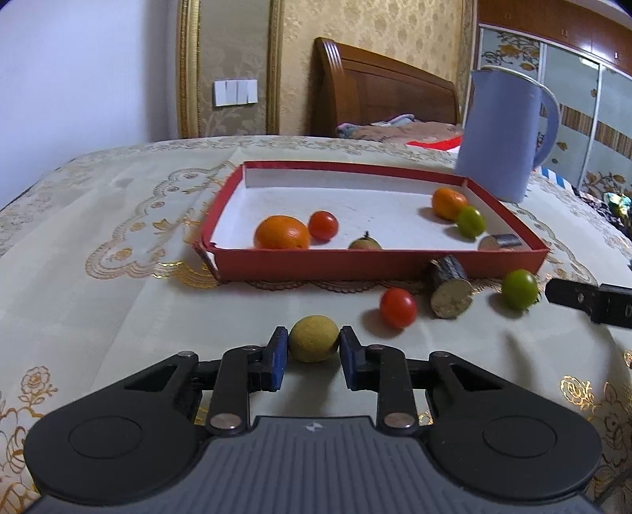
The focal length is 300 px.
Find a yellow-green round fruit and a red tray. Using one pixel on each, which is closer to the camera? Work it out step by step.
Yellow-green round fruit: pixel (312, 341), depth ≈ 14.2 cm
Red tray: pixel (387, 202), depth ≈ 35.0 cm
Comparison: 14.2 < 35.0
Closer: yellow-green round fruit
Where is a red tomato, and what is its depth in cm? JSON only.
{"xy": [398, 307], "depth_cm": 18.2}
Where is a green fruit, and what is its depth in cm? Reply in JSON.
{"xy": [521, 291], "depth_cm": 19.6}
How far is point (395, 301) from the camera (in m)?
0.185
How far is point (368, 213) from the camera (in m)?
0.322
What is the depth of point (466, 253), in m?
0.212
